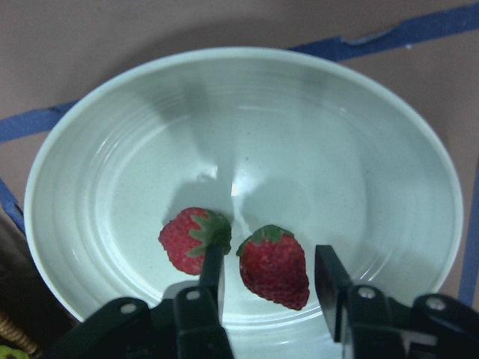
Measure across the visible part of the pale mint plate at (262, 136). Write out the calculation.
Real span: about 17.9 cm
Opposite edges: (40, 150), (457, 251)
Span in the image = sqrt((457 - 40)^2 + (251 - 150)^2) = 429 px
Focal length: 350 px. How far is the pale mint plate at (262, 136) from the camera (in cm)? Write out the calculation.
Depth = focal length * real span / span in the image = 350 * 17.9 / 429 = 14.6 cm
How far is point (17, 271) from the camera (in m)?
0.205
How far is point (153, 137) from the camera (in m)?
0.147
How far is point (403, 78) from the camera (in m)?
0.142
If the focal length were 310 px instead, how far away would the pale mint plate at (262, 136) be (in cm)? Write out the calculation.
Depth = focal length * real span / span in the image = 310 * 17.9 / 429 = 12.9 cm
